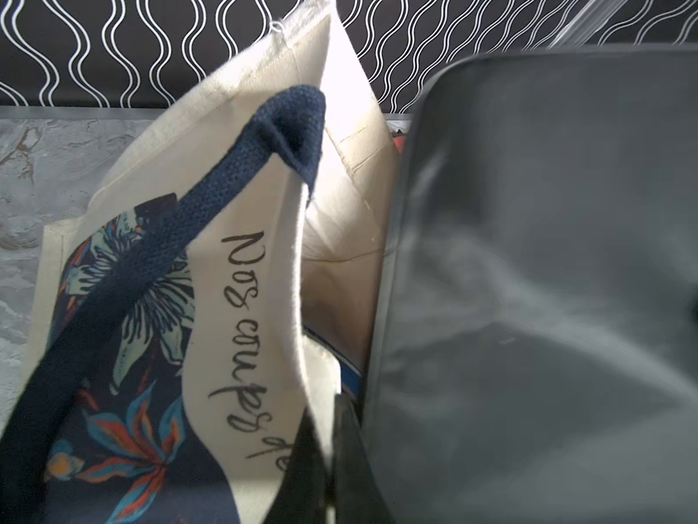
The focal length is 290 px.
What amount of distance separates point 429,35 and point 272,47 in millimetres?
495

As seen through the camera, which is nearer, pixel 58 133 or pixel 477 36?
pixel 58 133

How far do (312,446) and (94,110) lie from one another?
1.539 ft

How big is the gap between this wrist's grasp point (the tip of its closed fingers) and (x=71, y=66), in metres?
0.470

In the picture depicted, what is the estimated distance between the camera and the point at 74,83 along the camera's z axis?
1.092 ft

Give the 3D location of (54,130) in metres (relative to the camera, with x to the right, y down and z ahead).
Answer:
(-0.338, -0.140, 0.311)

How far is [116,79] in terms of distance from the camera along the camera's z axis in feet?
1.141

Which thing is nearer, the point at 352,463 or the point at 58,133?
the point at 352,463

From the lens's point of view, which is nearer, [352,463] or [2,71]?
[352,463]

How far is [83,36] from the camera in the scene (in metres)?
0.301

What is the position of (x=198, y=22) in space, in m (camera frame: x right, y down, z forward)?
(-0.184, -0.273, 0.336)

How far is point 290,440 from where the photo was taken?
0.076 metres

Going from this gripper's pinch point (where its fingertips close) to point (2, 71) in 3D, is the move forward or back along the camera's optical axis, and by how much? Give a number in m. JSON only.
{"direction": "forward", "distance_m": 0.199}

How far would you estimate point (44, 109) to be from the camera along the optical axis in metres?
0.322

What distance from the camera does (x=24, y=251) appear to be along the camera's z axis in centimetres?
25.9

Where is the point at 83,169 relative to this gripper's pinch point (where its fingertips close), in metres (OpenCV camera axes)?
(-0.292, -0.144, 0.210)

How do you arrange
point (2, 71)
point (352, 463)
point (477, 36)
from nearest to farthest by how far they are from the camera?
point (352, 463)
point (2, 71)
point (477, 36)

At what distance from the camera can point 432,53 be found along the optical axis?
526mm

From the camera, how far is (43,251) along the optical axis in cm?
24.8

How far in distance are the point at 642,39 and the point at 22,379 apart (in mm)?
969

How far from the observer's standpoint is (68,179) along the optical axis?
29.7 cm

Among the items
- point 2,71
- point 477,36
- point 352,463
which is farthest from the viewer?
point 477,36

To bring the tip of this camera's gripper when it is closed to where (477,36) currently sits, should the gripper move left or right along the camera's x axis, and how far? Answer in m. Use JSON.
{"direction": "right", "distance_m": 0.239}

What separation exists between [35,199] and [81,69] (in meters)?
0.162

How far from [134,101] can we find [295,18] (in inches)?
15.55

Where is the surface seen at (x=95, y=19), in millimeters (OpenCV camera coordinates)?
(-277, -247, 294)

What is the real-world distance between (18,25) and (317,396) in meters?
0.468
